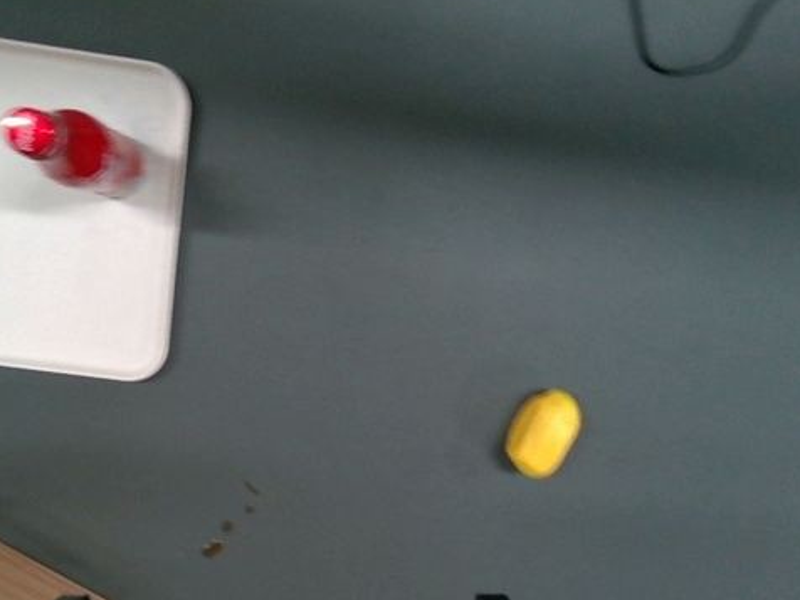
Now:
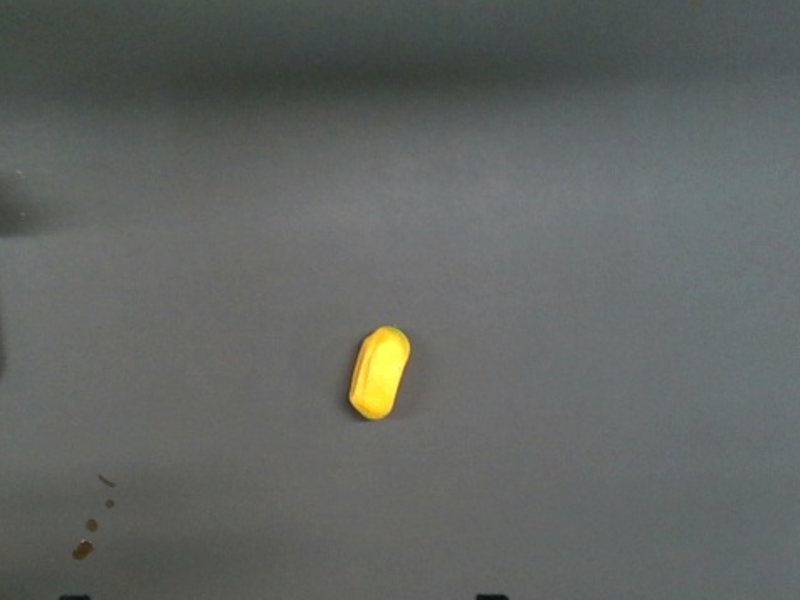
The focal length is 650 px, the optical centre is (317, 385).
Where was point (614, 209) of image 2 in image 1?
[790, 314]
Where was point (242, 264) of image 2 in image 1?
[432, 303]
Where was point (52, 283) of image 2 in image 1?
[242, 286]
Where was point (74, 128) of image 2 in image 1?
[299, 137]
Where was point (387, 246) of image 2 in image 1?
[572, 311]
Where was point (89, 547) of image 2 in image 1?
[220, 547]
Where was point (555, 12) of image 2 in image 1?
[786, 115]
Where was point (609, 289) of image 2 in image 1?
[765, 389]
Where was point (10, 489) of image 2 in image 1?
[155, 480]
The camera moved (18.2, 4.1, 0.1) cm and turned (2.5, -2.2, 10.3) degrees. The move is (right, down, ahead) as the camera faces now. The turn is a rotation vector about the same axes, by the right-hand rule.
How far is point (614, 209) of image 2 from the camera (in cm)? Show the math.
In image 1: (790, 314)
Lens distortion: small
Corrected for the turn = (790, 314) rotated by (-2.5, 2.2, -10.3) degrees = (807, 253)
Disparity in x = 807 - 614 = 193 px
Pixels from centre = 807 - 317 = 490 px
Depth = (focal length × move right - pixels from centre × move ahead) / disparity = (650 × 18.2 - 490 × 0.1) / 193 = (11830 - 49) / 193 = 11781 / 193 = 61.0 cm
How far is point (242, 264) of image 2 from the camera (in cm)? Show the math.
In image 1: (432, 303)
Lens distortion: small
Corrected for the turn = (432, 303) rotated by (-2.5, 2.2, -10.3) degrees = (443, 310)
Disparity in x = 443 - 242 = 201 px
Pixels from centre = 443 - 317 = 126 px
Depth = (focal length × move right - pixels from centre × move ahead) / disparity = (650 × 18.2 - 126 × 0.1) / 201 = (11830 - 12.6) / 201 = 11817.4 / 201 = 58.8 cm
